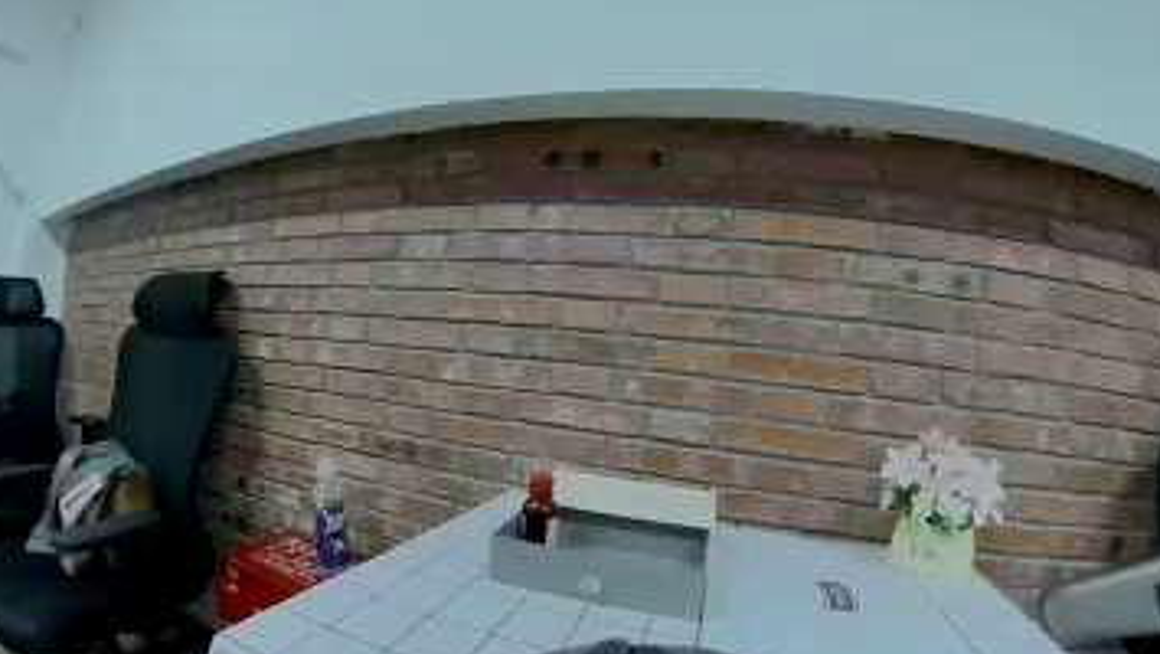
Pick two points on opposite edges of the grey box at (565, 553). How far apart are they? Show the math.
Physical span ≈ 23.2 cm
Opposite edges: (491, 542), (704, 576)
Span in pixels = √((704 - 491)² + (576 - 542)²) = 216 px
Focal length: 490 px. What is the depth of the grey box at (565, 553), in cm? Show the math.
Depth = focal length × physical span / span in pixels = 490 × 23.2 / 216 = 52.6 cm
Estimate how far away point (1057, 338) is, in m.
0.665
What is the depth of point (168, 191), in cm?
119.7
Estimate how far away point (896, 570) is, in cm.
65.0
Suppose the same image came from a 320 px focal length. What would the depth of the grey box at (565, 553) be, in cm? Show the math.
Depth = focal length × physical span / span in pixels = 320 × 23.2 / 216 = 34.4 cm
